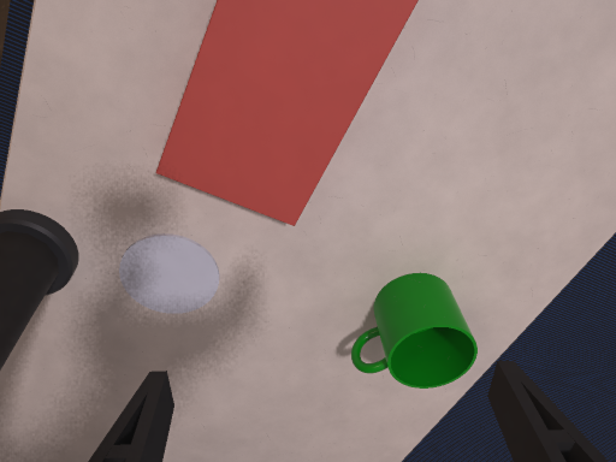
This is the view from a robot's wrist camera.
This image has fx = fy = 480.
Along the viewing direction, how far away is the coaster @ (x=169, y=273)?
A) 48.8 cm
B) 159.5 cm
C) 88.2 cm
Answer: A)
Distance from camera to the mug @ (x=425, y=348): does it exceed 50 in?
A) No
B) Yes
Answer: A)
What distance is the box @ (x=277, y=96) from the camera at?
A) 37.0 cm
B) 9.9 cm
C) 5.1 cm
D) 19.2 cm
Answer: A)
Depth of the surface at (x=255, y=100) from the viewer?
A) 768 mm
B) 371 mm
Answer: B)
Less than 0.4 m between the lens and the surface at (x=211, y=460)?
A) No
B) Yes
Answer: A)
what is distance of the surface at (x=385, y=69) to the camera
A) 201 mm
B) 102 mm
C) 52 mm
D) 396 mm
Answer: D)
